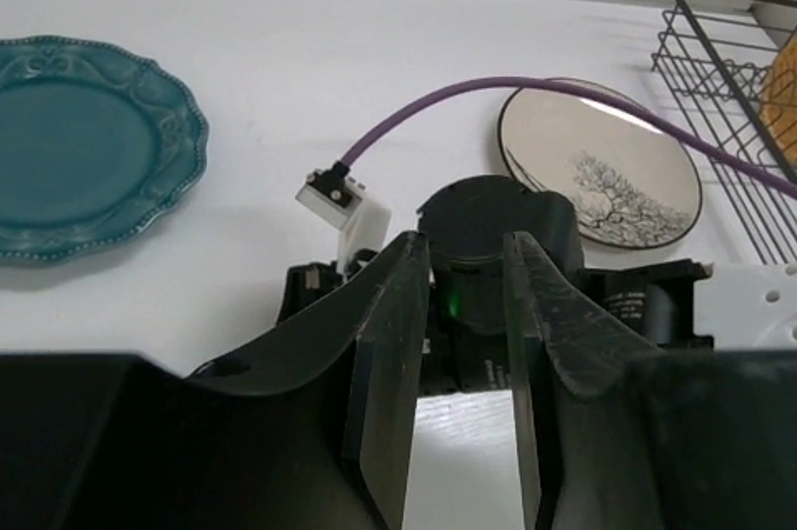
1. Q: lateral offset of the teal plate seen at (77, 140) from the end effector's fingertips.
0.289 m to the left
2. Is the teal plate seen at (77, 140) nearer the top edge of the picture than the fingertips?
yes
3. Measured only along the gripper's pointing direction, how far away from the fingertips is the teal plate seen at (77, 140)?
0.230 m
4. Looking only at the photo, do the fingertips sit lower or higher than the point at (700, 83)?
lower
